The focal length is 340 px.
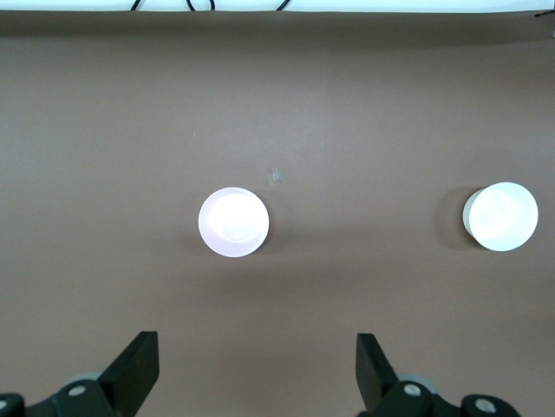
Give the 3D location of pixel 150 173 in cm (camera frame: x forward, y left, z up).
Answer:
(60.2, 23.3, 7.0)

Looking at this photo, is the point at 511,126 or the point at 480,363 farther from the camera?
the point at 480,363

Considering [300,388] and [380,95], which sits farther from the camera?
[300,388]

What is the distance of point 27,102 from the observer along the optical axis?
589 mm

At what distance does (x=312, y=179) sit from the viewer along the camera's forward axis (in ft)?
1.98

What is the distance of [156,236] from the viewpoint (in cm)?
61.3

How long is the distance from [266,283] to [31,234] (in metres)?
0.44

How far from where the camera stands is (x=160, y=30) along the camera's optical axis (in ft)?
1.90

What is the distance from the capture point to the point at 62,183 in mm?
603

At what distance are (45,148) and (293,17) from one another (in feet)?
1.63

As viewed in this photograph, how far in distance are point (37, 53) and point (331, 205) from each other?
58.0 cm

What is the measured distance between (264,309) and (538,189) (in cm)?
54.6

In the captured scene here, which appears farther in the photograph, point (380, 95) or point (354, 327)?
point (354, 327)

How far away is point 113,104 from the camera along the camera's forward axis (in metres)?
0.59

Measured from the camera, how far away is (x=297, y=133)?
594mm

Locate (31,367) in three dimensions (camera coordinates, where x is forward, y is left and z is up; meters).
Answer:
(0.638, 0.476, -0.297)

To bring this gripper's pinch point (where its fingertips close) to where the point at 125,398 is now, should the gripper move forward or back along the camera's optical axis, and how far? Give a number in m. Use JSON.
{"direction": "back", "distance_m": 0.046}

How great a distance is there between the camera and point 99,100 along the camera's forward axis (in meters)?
0.59

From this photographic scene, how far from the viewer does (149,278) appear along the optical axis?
2.035ft

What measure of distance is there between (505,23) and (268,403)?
2.650ft

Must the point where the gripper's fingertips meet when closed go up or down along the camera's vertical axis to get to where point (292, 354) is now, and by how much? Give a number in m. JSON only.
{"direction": "down", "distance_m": 0.205}

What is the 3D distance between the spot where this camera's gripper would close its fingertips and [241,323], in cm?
49.1

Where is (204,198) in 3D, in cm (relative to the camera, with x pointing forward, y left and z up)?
(60.6, 13.7, 2.5)

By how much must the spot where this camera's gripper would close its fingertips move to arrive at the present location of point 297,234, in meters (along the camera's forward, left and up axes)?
(0.448, -0.042, 0.021)

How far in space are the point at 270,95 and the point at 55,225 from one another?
0.46 metres
